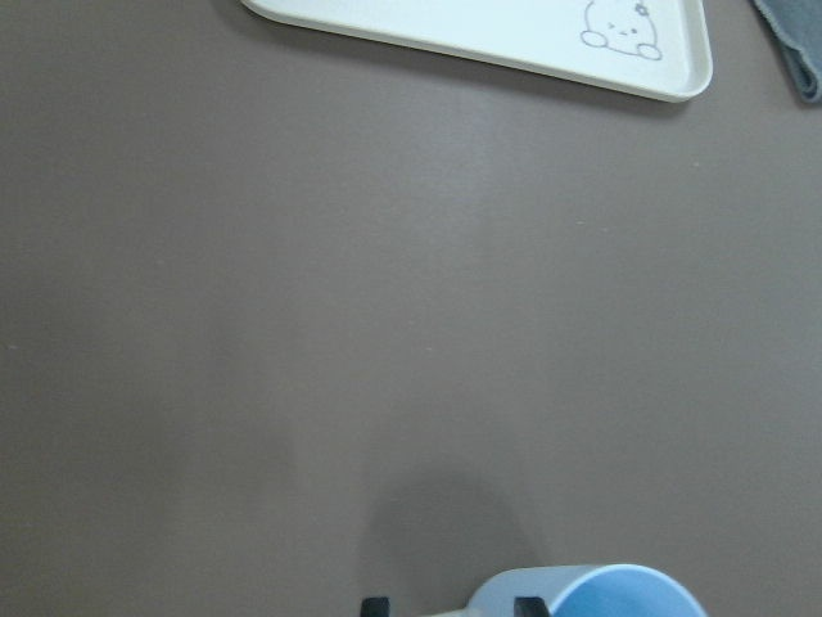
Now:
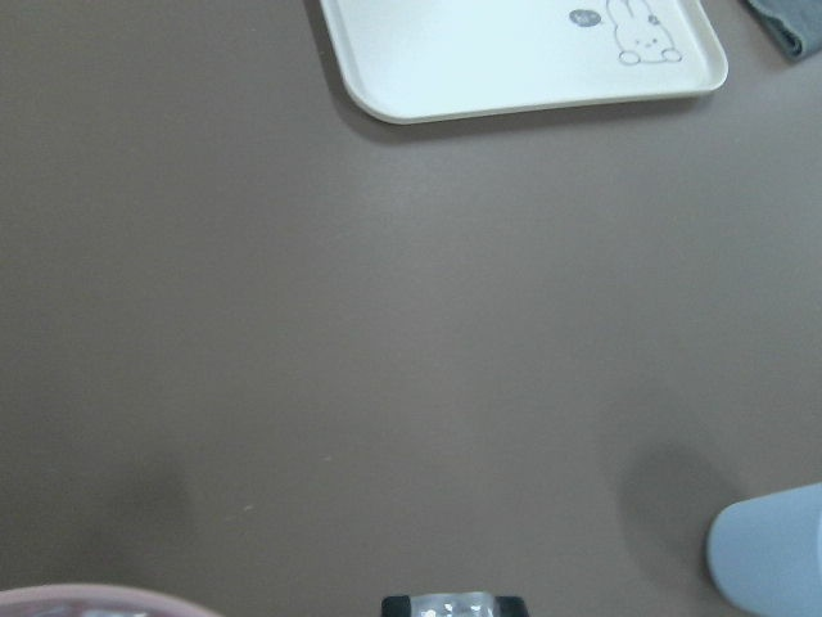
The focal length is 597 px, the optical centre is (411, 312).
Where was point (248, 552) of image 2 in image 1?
out of view
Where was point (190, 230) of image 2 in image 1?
out of view
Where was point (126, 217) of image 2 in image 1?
out of view
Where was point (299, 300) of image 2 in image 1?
out of view
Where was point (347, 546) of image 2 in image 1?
out of view
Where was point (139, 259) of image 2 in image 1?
out of view
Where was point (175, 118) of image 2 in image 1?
out of view
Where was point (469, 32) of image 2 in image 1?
out of view
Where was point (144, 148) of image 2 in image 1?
out of view
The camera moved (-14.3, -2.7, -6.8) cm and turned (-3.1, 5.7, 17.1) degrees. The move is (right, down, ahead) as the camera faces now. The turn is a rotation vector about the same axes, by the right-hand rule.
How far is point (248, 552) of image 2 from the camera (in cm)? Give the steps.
Match in image 1: out of view, so can't triangulate
Estimated depth ≈ 27.5 cm
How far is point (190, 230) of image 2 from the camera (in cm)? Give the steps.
Match in image 1: out of view, so can't triangulate
Estimated depth ≈ 31.6 cm
